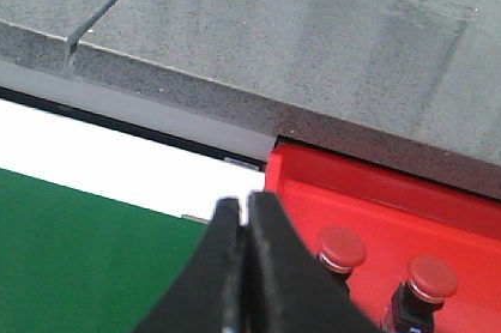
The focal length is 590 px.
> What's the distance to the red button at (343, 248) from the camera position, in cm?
43.5 cm.
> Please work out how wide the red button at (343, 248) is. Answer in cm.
3.5 cm.
